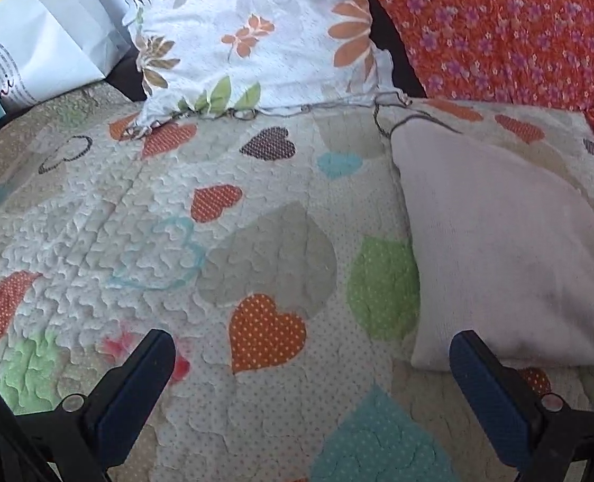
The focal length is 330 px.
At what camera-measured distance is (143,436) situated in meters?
0.155

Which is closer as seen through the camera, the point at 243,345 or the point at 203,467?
the point at 203,467

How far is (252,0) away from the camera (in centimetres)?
38.7

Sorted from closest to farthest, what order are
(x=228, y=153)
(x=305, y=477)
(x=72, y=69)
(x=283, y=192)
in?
(x=305, y=477)
(x=283, y=192)
(x=228, y=153)
(x=72, y=69)

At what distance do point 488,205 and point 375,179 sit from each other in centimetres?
14.0

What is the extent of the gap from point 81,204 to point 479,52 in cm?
67.2

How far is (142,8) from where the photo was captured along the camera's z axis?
432 mm

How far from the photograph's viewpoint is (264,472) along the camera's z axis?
0.143 m

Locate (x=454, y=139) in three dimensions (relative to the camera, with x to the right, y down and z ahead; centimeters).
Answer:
(16.2, -10.6, 29.8)

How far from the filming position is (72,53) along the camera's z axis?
46.2 cm

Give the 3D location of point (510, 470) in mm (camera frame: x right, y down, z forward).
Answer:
(119, 132, 120)

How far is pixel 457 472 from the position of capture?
0.421ft

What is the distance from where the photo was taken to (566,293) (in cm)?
15.7

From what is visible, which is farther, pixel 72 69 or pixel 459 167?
pixel 72 69

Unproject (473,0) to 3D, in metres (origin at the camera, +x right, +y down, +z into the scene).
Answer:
(0.300, -0.418, 0.386)

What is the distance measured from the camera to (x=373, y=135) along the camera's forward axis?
395 millimetres

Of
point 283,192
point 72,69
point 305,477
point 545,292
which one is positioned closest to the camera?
point 305,477

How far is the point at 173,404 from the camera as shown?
0.173 m

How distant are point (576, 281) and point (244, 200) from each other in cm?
30.3

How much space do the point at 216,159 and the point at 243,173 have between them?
5.0 cm

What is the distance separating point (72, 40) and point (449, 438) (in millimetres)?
810

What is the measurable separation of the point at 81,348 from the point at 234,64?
16.37 inches

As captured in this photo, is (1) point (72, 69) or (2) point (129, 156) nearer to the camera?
(2) point (129, 156)
